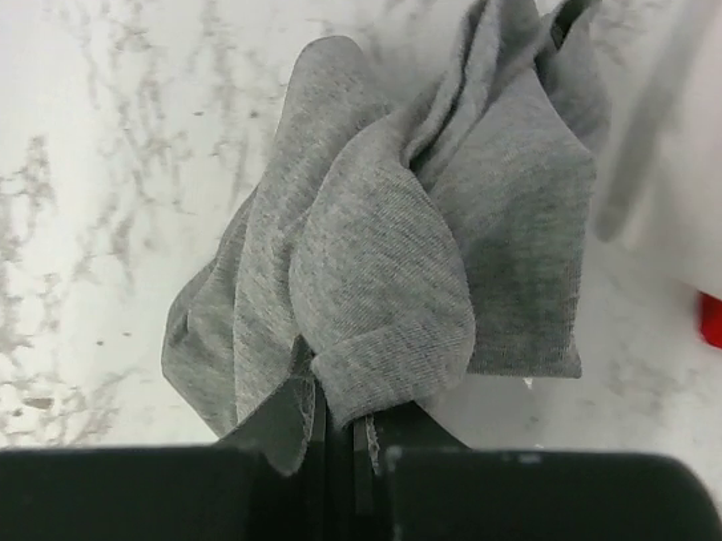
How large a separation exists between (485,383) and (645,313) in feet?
0.293

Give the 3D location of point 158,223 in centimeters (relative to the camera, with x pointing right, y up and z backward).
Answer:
(-13.0, 3.0, -33.2)

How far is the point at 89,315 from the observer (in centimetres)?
34.7

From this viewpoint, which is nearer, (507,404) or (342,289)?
(342,289)

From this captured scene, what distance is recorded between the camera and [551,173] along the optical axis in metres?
0.151

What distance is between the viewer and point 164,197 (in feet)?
1.083

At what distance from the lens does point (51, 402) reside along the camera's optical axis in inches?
14.12

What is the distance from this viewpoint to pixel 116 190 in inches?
13.32

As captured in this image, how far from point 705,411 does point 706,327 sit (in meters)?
0.044

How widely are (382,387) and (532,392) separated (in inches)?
8.26

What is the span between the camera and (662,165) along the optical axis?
228mm

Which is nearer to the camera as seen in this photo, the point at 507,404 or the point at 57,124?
the point at 507,404

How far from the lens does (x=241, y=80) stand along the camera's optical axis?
12.38 inches

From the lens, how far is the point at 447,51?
286 millimetres

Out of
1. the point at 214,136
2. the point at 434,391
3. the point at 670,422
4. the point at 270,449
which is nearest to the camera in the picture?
the point at 270,449

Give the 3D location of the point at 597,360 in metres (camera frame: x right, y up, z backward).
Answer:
(0.124, -0.048, -0.274)

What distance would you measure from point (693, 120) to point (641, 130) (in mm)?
39

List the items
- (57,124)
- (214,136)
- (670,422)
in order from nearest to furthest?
(670,422)
(214,136)
(57,124)

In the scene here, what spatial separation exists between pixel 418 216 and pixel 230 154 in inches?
8.96

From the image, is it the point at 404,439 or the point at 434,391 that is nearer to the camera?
the point at 404,439

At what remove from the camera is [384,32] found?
0.962 ft

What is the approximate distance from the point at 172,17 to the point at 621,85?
0.266m

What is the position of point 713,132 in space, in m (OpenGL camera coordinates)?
(0.147, 0.058, -0.219)
